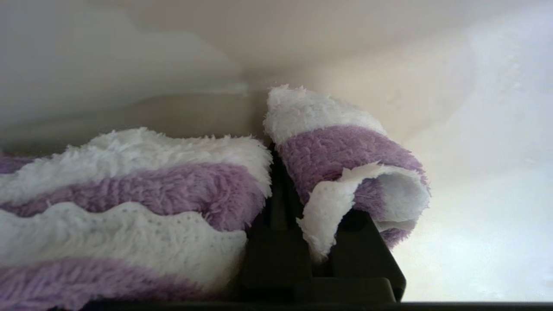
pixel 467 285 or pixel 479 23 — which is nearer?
pixel 479 23

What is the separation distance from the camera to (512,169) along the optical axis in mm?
158

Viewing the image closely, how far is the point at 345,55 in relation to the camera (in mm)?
122

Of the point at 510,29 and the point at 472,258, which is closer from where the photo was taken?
the point at 510,29

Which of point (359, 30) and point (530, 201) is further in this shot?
point (530, 201)

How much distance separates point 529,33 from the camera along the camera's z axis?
129 mm

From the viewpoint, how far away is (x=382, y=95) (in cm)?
13.1

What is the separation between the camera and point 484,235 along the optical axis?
0.169 m

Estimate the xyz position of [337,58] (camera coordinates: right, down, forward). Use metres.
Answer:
(0.026, -0.044, 0.121)

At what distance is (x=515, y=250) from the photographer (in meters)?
0.176

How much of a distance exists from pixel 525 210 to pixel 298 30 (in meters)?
0.172

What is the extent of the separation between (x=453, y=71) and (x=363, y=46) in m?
0.050

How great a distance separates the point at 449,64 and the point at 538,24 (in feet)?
0.135

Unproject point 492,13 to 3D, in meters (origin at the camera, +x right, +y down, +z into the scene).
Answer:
(0.097, -0.066, 0.125)

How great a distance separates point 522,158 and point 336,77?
0.120 metres

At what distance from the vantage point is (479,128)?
0.482ft

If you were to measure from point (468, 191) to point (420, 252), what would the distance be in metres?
0.044

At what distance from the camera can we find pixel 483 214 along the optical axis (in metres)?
0.165

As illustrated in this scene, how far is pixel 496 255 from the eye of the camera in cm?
17.5

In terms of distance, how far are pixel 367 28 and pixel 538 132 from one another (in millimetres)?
114

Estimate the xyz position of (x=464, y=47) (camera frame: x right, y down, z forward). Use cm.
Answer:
(8.8, -5.3, 13.1)
